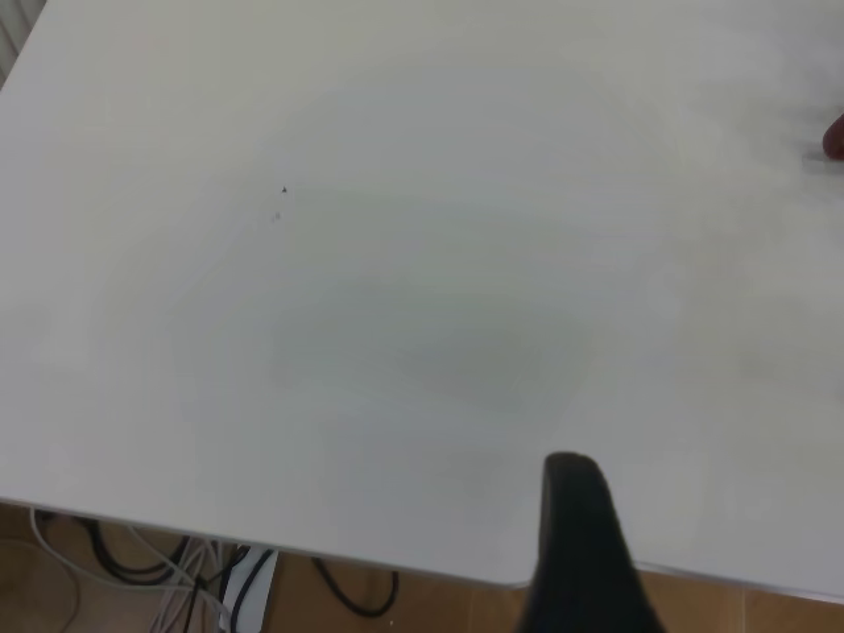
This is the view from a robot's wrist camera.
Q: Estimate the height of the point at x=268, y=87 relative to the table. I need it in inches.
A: 0.0 in
